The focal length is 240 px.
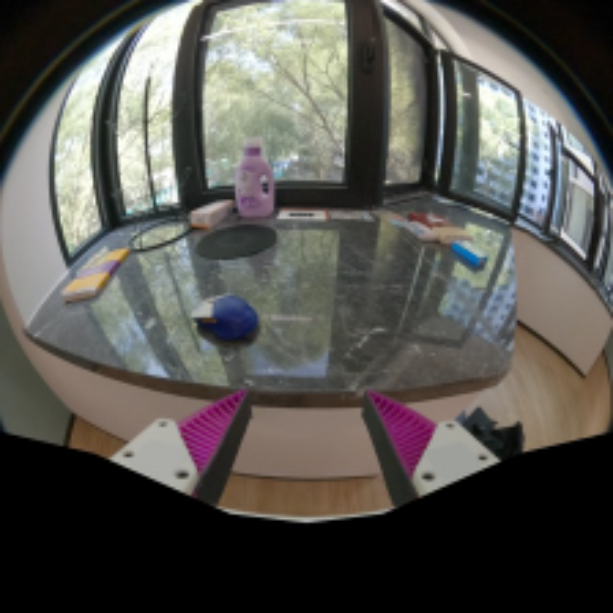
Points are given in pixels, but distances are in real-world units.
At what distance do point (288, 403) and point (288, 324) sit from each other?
0.400ft

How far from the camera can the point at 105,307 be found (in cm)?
37.7

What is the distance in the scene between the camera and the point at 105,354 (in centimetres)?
28.4

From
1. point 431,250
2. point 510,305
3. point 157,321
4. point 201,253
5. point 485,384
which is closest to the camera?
point 485,384

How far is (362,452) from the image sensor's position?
1.926 feet

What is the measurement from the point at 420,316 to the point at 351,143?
624mm

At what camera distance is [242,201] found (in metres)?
0.695

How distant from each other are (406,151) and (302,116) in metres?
0.595

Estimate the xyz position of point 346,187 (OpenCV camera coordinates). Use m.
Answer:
(0.139, -0.418, 0.768)

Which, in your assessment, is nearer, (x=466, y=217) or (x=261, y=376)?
(x=261, y=376)

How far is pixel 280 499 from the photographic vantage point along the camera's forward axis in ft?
2.560

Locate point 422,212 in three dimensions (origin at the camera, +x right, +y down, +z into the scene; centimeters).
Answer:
(50.0, -40.4, 89.1)

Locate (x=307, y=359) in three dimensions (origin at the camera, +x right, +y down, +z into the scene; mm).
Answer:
(1, 70, 307)

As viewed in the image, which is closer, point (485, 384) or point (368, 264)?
point (485, 384)

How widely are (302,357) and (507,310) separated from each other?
1.505ft

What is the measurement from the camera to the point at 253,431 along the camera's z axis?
48.2cm

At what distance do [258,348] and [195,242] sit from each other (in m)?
0.442

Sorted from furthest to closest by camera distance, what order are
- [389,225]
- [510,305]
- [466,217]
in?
[466,217] > [389,225] > [510,305]

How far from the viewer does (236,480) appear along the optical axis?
84.1 centimetres

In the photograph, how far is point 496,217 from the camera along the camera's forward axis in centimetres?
111.4

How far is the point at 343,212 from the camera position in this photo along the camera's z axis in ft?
2.597

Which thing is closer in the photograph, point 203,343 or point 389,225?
point 203,343

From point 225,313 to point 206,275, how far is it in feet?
0.617
